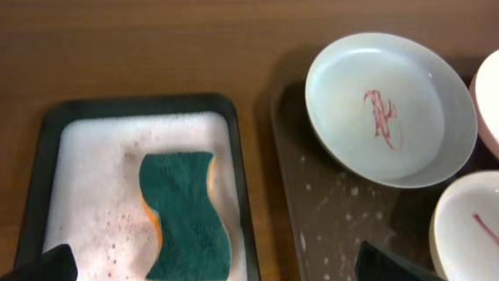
The picture puts the white plate seen at (392, 112) at a depth of 32.6 centimeters.
The white plate seen at (392, 112) is roughly 18.6 centimeters across.
